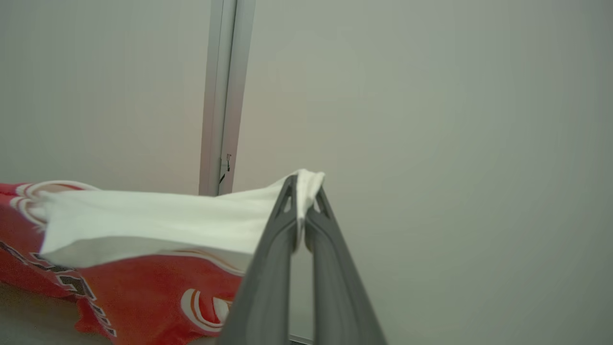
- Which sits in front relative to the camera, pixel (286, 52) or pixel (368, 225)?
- Pixel (286, 52).
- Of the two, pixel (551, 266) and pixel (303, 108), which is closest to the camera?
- Pixel (303, 108).
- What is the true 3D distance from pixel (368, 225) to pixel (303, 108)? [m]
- 0.27 metres.
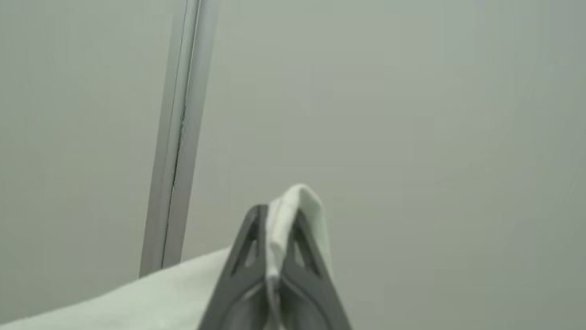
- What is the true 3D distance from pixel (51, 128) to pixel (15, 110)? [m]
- 0.07 metres.
